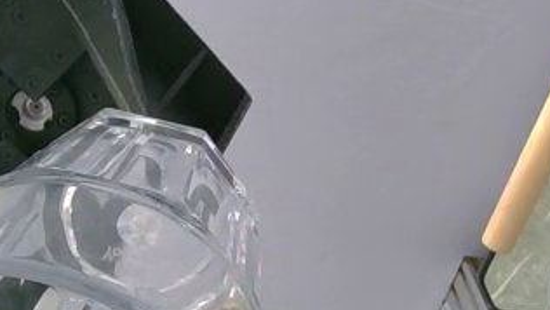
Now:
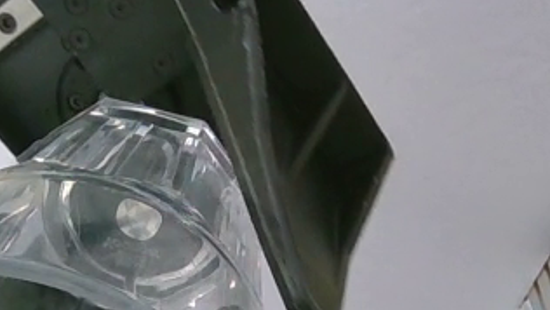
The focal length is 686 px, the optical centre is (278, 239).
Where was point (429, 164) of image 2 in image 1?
[346, 179]
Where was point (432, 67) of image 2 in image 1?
[342, 88]
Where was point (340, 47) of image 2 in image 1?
[256, 73]
